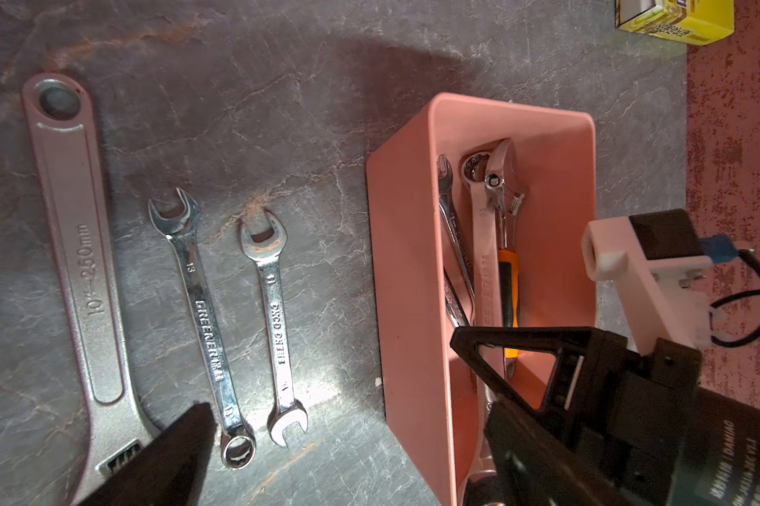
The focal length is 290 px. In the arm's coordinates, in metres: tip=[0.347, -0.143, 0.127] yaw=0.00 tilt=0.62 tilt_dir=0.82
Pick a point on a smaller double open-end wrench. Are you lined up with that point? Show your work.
Smaller double open-end wrench: pixel (177, 227)
Where the gripper would land if lowered vertically: (279, 328)
Gap right in the picture ~ -0.058 m
Gap up in the picture ~ 0.063 m
Picture right, in the arm's axes = (cos(yaw), sin(yaw)) = (cos(0.00), sin(0.00)) = (1.000, 0.000)
Picture up, in the arm's axes = (-sin(yaw), cos(yaw)) = (0.000, 1.000)
Move = gap right * picture right + gap up * picture up = -0.058 * (1.000, 0.000) + 0.063 * (0.000, 1.000) = (-0.058, 0.063) m
Target = tip + move = (0.347, -0.143) + (-0.058, 0.063) = (0.289, -0.080) m
Length of the move = sqrt((-0.058)**2 + 0.063**2) = 0.086 m
Lined up (within 0.02 m)? 0.086 >= 0.02, so no
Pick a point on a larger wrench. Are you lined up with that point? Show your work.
Larger wrench: pixel (58, 107)
Where the gripper would land if lowered vertically: (279, 328)
Gap right in the picture ~ -0.110 m
Gap up in the picture ~ 0.119 m
Picture right, in the arm's axes = (cos(yaw), sin(yaw)) = (cos(0.00), sin(0.00)) = (1.000, 0.000)
Picture up, in the arm's axes = (-sin(yaw), cos(yaw)) = (0.000, 1.000)
Move = gap right * picture right + gap up * picture up = -0.110 * (1.000, 0.000) + 0.119 * (0.000, 1.000) = (-0.110, 0.119) m
Target = tip + move = (0.347, -0.143) + (-0.110, 0.119) = (0.237, -0.024) m
Length of the move = sqrt((-0.110)**2 + 0.119**2) = 0.162 m
Lined up (within 0.02 m)? 0.162 >= 0.02, so no
